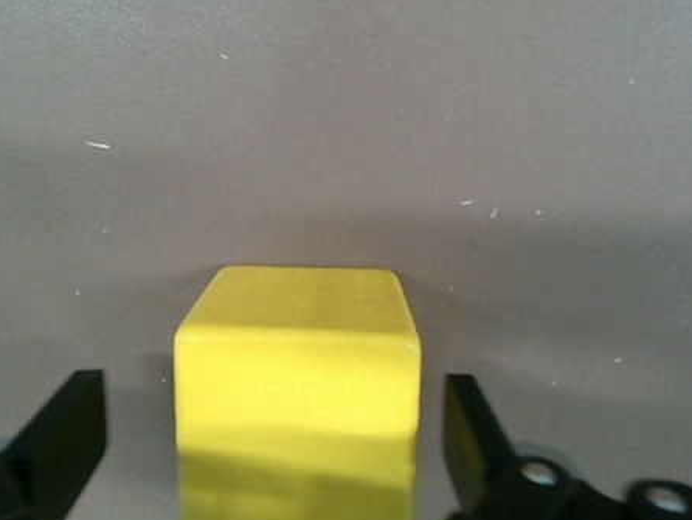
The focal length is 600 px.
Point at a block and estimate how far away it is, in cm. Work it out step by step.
Pixel: (297, 360)
Edges: (176, 405), (418, 405)
Apparent size = 418 - 176 = 242 px
Real size ≈ 4.5 cm
Depth = focal length * real size / apparent size = 600 * 4.5 / 242 = 11.2 cm
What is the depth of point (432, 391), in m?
0.17
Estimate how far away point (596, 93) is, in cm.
15.6
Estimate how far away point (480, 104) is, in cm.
15.9
